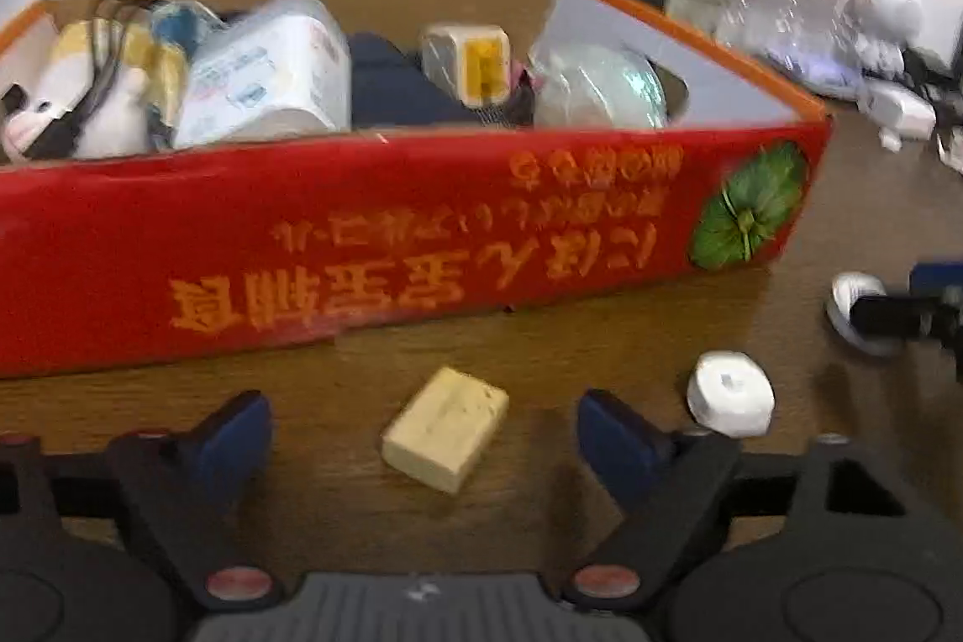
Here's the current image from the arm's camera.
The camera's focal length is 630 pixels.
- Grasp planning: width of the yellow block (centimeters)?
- 2.3 cm
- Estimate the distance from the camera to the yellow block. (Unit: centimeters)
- 15.4 cm
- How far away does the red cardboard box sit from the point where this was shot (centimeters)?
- 16.4 cm
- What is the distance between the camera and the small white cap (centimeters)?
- 17.0 cm
